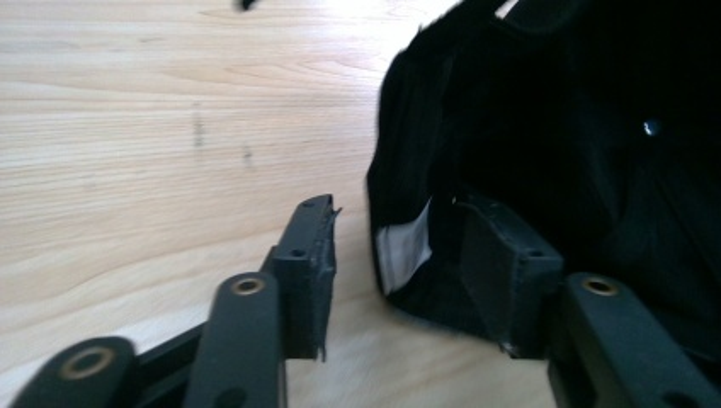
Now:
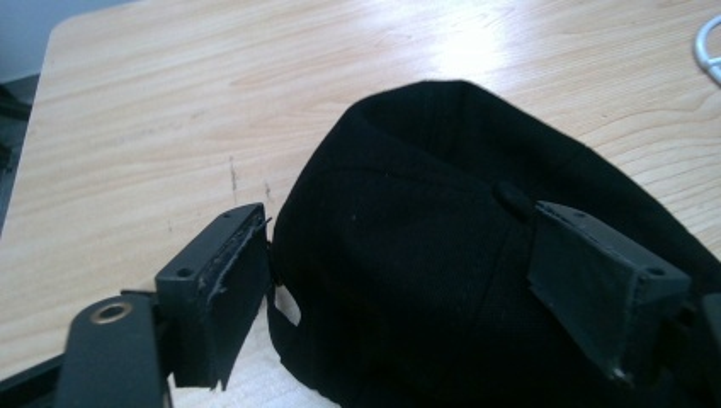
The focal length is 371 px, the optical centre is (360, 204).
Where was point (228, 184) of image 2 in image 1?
[190, 137]
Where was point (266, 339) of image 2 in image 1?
hidden
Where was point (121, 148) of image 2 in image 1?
[19, 59]
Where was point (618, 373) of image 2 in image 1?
on the gripper
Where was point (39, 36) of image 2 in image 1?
out of view
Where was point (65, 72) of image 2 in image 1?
out of view
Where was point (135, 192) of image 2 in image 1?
[36, 125]
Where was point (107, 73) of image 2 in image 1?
out of view
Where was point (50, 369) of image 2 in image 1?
on the gripper
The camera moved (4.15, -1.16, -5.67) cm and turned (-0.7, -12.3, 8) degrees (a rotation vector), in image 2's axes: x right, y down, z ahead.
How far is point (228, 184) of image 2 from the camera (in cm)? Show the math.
Match in image 1: (190, 137)
Lens distortion: small
With the camera's turn undone = (190, 137) rotated by (0.7, 12.3, -8) degrees = (271, 155)
Parallax in x = 271 − 228 = 43 px
Pixels from centre = 271 − 360 = -89 px
Depth = (focal length × move right − pixels from centre × move ahead) / parallax = (371 × 4.15 − (-89) × (-5.67)) / 43 = (1539.65 − 504.63) / 43 = 1035.02 / 43 = 24.1 cm
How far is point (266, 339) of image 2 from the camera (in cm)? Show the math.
Match in image 1: hidden, so can't triangulate
Depth ≈ 18.5 cm
